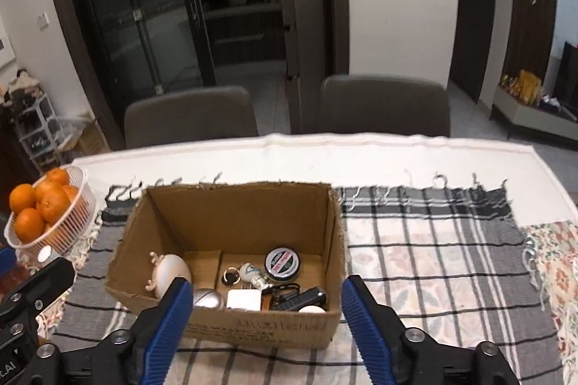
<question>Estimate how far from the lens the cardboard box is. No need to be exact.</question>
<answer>23 centimeters.</answer>
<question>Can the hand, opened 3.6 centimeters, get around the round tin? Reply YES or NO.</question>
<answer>NO.</answer>
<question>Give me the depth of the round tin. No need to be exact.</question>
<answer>37 centimeters.</answer>
